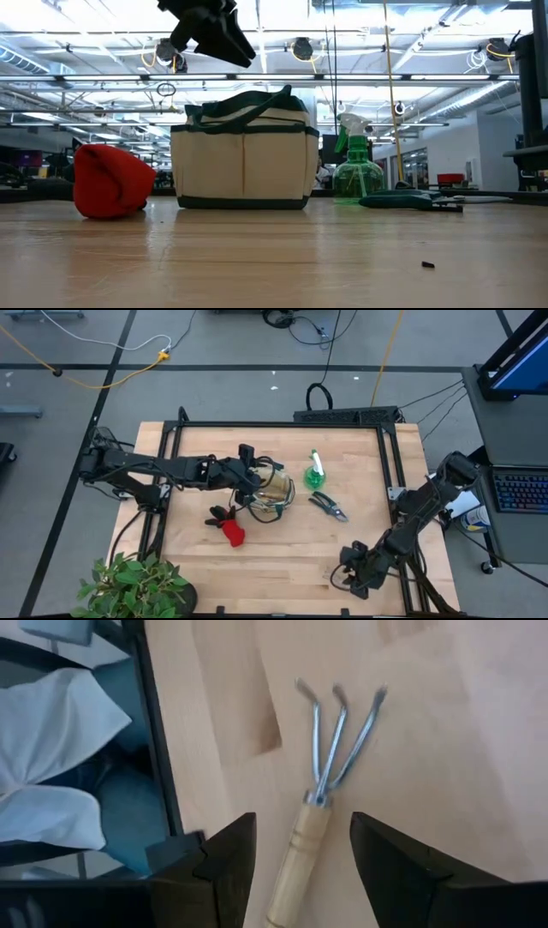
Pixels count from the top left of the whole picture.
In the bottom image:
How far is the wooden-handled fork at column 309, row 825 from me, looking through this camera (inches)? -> 5.9 inches.
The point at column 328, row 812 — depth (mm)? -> 150 millimeters.
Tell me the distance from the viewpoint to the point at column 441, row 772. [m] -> 0.130 meters.
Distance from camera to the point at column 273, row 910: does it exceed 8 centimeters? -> Yes.
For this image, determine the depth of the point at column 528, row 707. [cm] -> 11.6 centimeters.
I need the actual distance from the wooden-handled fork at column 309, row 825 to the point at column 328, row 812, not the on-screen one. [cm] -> 1.3 centimeters.
